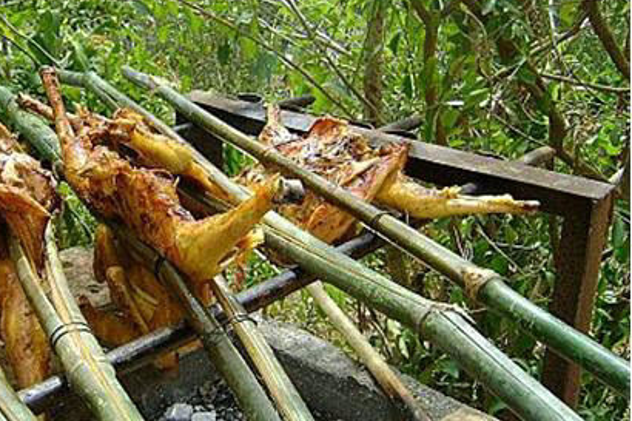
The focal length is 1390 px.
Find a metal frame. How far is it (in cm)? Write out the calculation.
Position in the image: (489, 178)
Edge pixels: (196, 91), (597, 267)
Span in pixels = sqrt((597 - 196)^2 + (267 - 91)^2) = 438 px
Physical span ≈ 67.7 cm
Depth = focal length * physical span / span in pixels = 1390 * 67.7 / 438 = 214.8 cm
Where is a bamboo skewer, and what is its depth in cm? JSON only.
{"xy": [5, 406], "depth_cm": 155.9}
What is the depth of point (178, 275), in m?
1.79
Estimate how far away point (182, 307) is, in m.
1.79
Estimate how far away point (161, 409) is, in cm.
268.4
